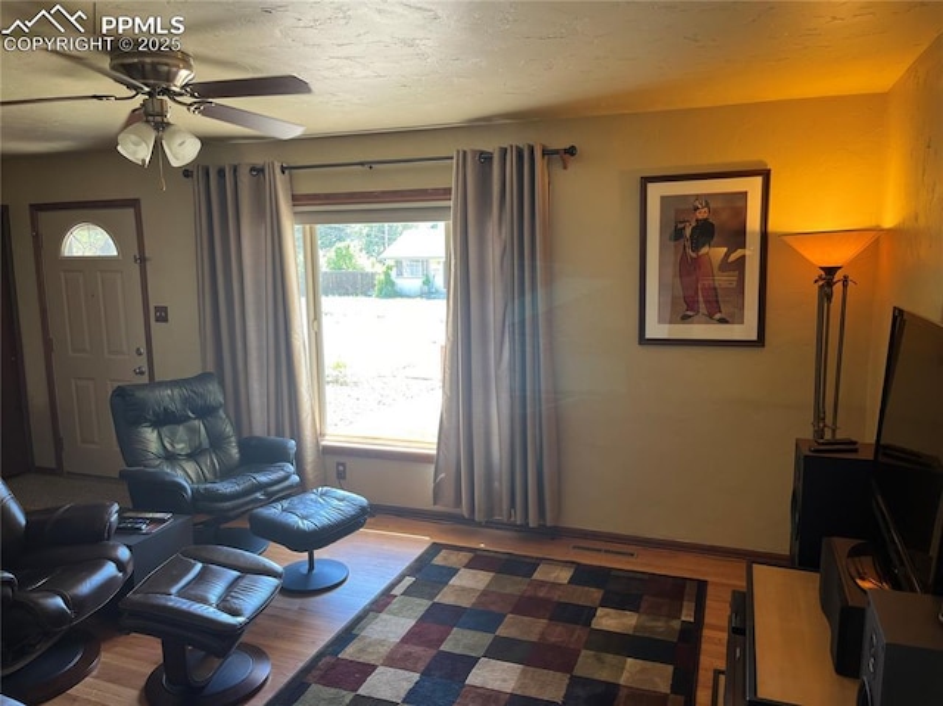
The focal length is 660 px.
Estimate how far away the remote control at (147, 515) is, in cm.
310.4
